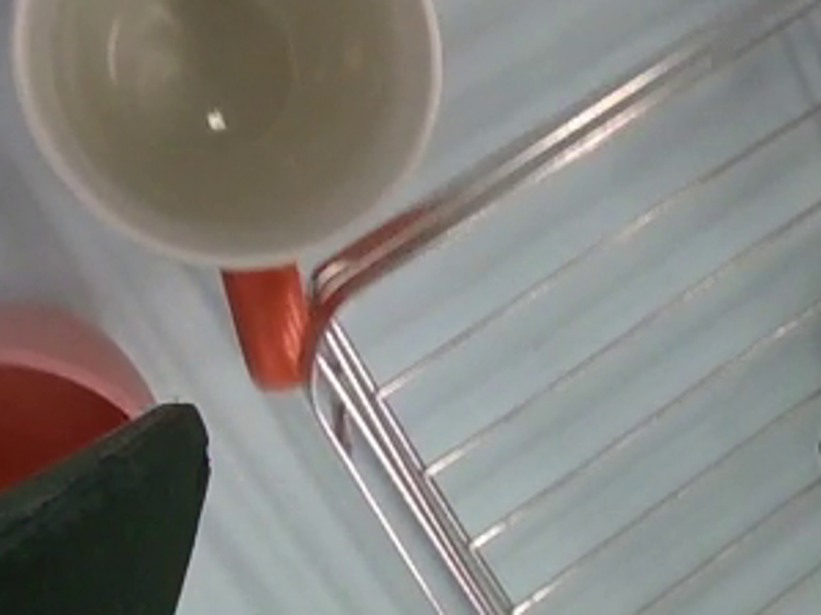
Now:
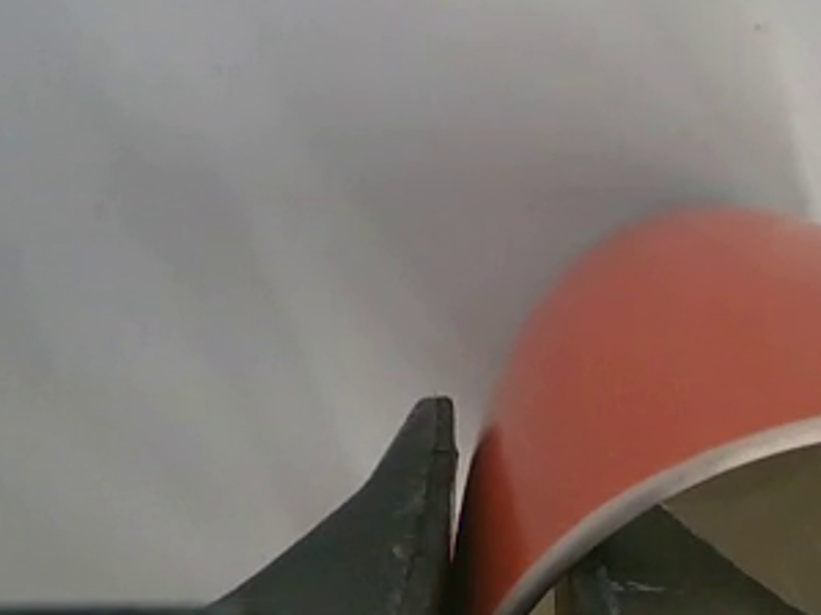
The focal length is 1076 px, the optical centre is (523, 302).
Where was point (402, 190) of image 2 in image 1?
out of view
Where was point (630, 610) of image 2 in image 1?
on the gripper
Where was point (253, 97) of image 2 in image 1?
out of view
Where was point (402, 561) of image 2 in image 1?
on the gripper
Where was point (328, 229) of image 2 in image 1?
out of view
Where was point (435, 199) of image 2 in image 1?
out of view
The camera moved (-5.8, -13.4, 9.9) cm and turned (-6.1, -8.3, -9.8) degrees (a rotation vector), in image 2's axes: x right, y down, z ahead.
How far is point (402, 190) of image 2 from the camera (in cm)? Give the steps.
In image 1: out of view, so can't triangulate
Depth by eye ≈ 17.8 cm
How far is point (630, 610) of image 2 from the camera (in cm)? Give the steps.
In image 1: it moves with the camera, so can't triangulate
Depth by eye ≈ 7.7 cm
